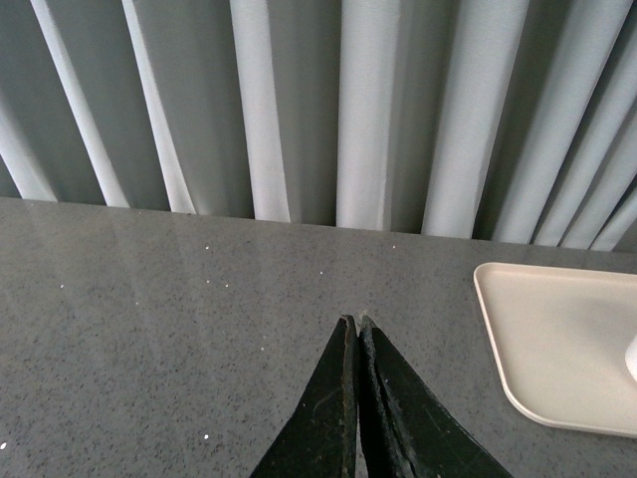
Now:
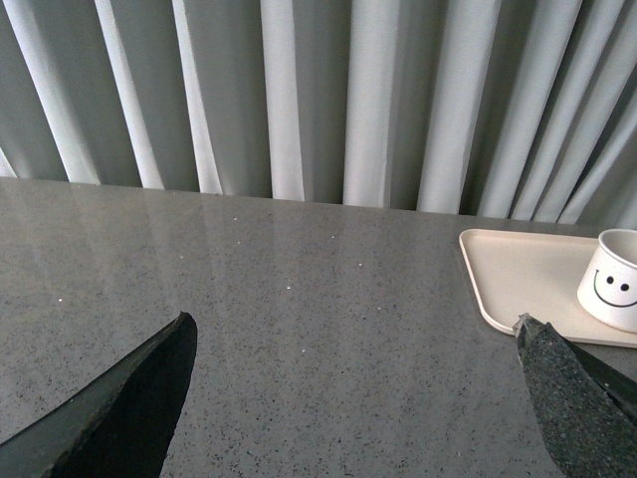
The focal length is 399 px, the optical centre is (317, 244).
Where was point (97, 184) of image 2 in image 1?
[53, 202]
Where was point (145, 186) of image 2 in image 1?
[108, 204]
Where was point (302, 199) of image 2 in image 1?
[287, 220]
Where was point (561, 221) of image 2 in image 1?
[595, 247]
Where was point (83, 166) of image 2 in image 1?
[35, 181]
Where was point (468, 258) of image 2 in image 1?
[484, 303]
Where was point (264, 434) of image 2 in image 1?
out of view
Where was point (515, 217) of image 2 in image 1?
[539, 242]
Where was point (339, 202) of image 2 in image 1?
[332, 224]
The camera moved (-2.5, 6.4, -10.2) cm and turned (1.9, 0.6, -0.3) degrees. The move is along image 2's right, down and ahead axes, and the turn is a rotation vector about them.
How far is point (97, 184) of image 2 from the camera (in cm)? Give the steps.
Same point in image 1: (53, 202)
Lens distortion: small
With the camera's turn undone = (53, 202) rotated by (-1.9, -0.6, 0.3) degrees = (48, 214)
Parallax in x = 48 - 97 = -49 px
Pixels from centre = 48 - 317 = -269 px
Depth = (focal length × move right - pixels from centre × move ahead) / parallax = (399 × (-2.5) - (-269) × (-10.2)) / (-49) = (-997.5 - 2743.8) / (-49) = -3741.3 / (-49) = 76.4 cm
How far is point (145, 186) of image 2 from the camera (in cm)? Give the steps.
Same point in image 1: (108, 204)
Lens distortion: small
With the camera's turn undone = (108, 204) rotated by (-1.9, -0.6, 0.3) degrees = (103, 216)
Parallax in x = 103 - 145 = -42 px
Pixels from centre = 103 - 317 = -214 px
Depth = (focal length × move right - pixels from centre × move ahead) / parallax = (399 × (-2.5) - (-214) × (-10.2)) / (-42) = (-997.5 - 2182.8) / (-42) = -3180.3 / (-42) = 75.7 cm
